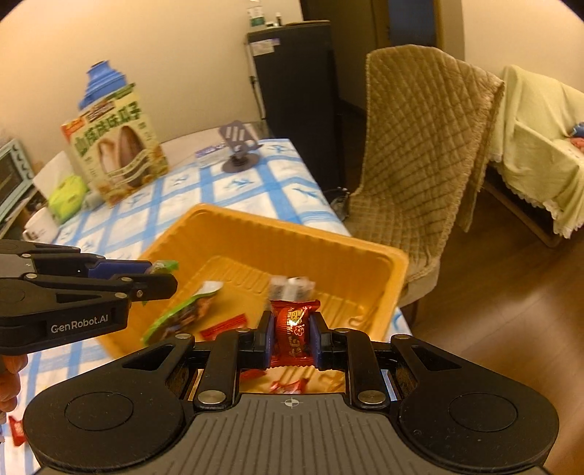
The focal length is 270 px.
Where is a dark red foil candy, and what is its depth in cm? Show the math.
Location: (291, 329)
Endpoints: (294, 365), (295, 302)
Size in the image = √((295 - 294)² + (365 - 302)²) = 63 px
True size ≈ 3.3 cm
Distance from the camera = focal length · true size / size in the image = 270 · 3.3 / 63 = 14.1 cm
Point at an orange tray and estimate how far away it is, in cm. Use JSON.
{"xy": [234, 248], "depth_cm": 33.7}
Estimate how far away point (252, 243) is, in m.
0.314
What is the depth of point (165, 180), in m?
0.579
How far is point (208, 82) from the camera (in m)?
1.009
